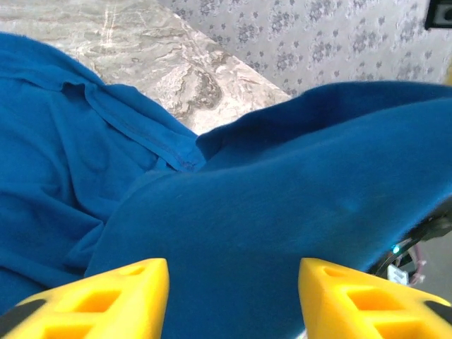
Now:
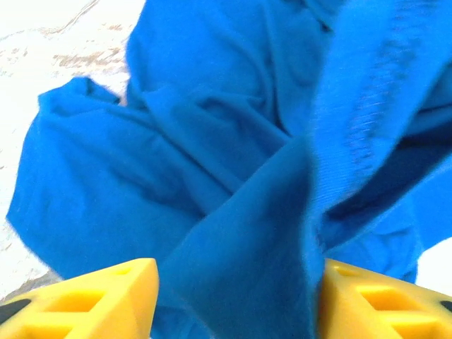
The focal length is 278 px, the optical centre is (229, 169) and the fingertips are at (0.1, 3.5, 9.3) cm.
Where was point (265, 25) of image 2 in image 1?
[53, 121]
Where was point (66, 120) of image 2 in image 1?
out of view
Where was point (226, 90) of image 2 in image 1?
[13, 180]
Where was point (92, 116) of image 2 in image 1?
out of view
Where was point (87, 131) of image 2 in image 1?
out of view
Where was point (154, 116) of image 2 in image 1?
out of view
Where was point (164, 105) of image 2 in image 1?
out of view
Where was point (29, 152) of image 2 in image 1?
out of view
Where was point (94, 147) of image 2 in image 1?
out of view
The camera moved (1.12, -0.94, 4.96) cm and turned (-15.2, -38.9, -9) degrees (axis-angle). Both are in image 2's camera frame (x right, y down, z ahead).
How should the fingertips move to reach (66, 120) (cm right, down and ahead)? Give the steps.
Same point in image 1: out of view, so can't triangulate
Depth by eye ≈ 21.3 cm
Right of the camera ≈ -12.7 cm
Down from the camera ≈ -3.8 cm
Offset = (right, down, depth) - fingertips = (-12.7, -3.8, 21.3) - (0.1, 3.5, 9.3) = (-12.8, -7.3, 12.0) cm
Is that point where the fingertips would close? no
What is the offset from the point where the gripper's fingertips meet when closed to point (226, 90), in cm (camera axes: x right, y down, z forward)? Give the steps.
Same point in image 1: (13, 180)
Lens distortion: small, but there's too little parallax to triangulate reliably
Depth by eye ≈ 24.7 cm
Right of the camera = (x - centre x) · depth / focal length = (226 - 229) · 24.7 / 278 = -0.3 cm
Down from the camera = (y - centre y) · depth / focal length = (90 - 169) · 24.7 / 278 = -7.0 cm
Offset = (right, down, depth) - fingertips = (-0.3, -7.0, 24.7) - (0.1, 3.5, 9.3) = (-0.4, -10.5, 15.4) cm
Is that point where the fingertips would close? no
